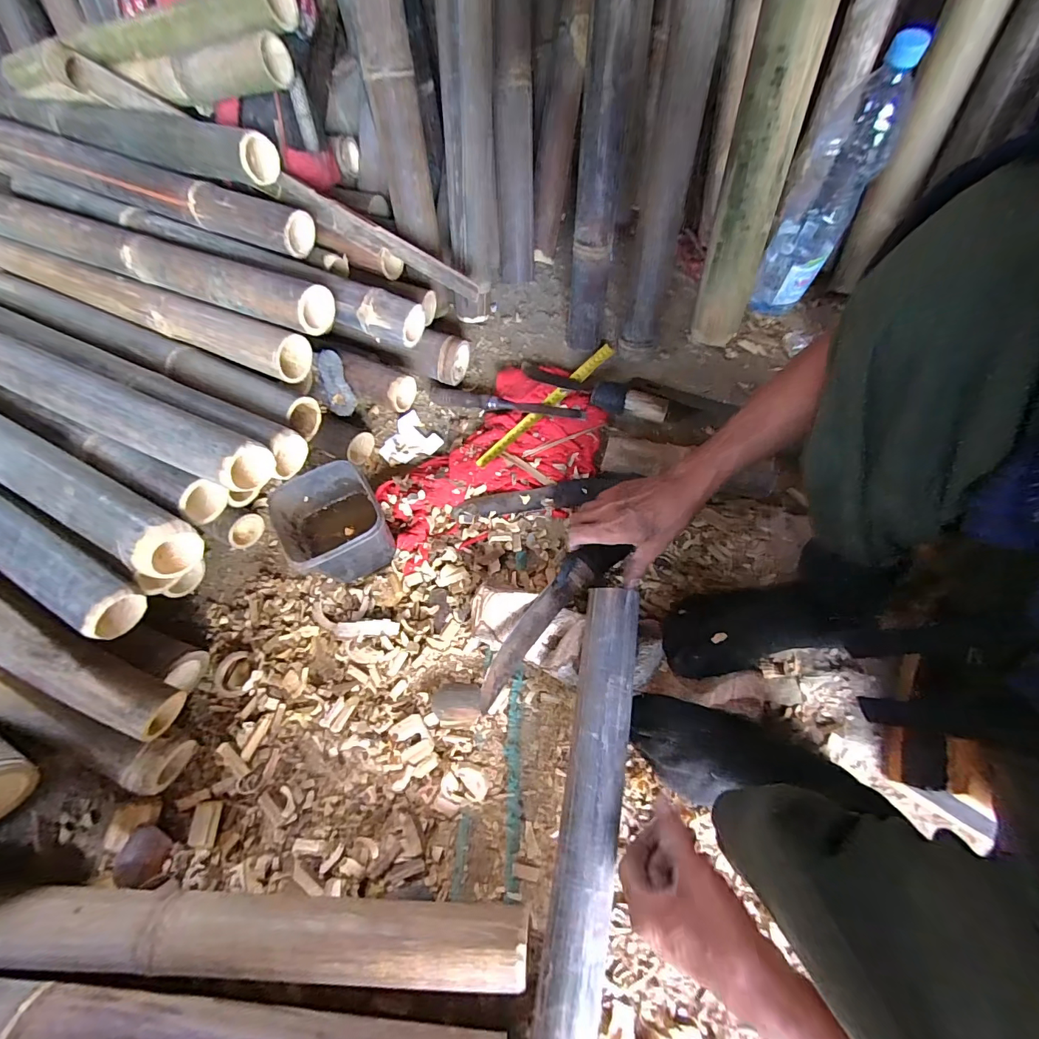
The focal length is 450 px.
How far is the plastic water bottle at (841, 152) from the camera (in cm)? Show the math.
Edges: (923, 25), (758, 314)
Actual span across the view ≈ 45.4 cm
Apparent span = √((923 − 758)² + (314 − 25)²) = 333 px
Depth = focal length × actual span / apparent span = 450 × 45.4 / 333 = 61.4 cm
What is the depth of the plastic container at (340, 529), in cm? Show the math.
Edges: (306, 472), (356, 581)
Actual span across the view ≈ 15.3 cm
Apparent span = √((356 − 306)² + (581 − 472)²) = 120 px
Depth = focal length × actual span / apparent span = 450 × 15.3 / 120 = 57.4 cm
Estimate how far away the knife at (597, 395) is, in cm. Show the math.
Edges: (523, 373), (668, 407)
Actual span across the view ≈ 23.1 cm
Apparent span = √((668 − 523)² + (407 − 373)²) = 149 px
Depth = focal length × actual span / apparent span = 450 × 23.1 / 149 = 69.8 cm
